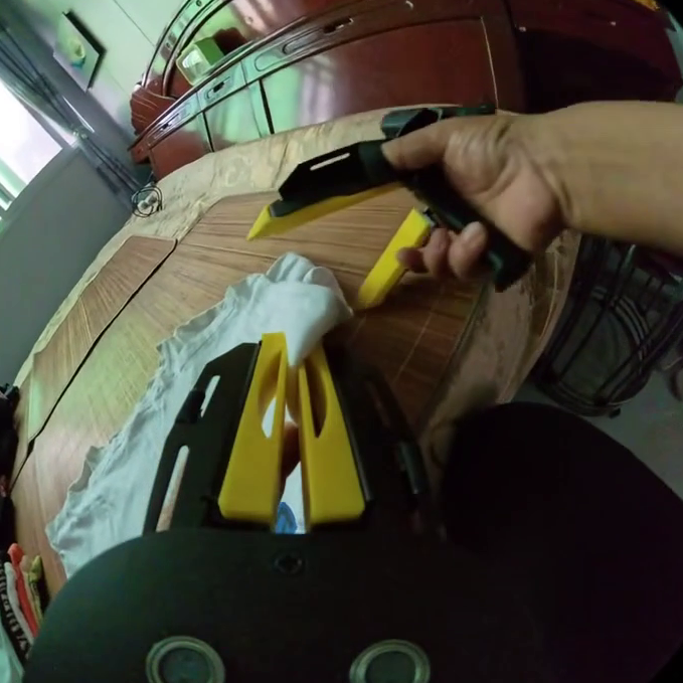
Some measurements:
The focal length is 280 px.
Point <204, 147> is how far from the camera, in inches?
~37.6 in
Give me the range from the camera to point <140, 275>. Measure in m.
~0.765 m
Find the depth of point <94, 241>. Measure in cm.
~165.1 cm
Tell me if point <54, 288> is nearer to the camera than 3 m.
yes
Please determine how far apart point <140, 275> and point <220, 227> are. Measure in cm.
~35.1 cm
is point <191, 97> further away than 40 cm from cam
yes
